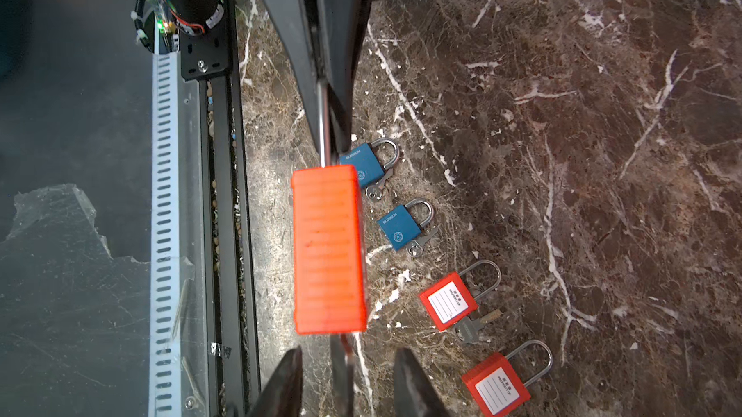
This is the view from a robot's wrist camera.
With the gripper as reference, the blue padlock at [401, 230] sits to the right.
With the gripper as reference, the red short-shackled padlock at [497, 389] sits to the right.
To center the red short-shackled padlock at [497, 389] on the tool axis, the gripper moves 14.5 cm right and 17.5 cm down.
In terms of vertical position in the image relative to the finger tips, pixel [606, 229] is further up.
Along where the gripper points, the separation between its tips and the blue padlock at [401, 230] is 19.8 cm.
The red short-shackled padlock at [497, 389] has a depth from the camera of 26.0 cm.
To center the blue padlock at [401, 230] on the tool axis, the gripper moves 6.5 cm right and 7.5 cm down.
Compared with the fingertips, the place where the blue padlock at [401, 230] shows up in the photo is higher.
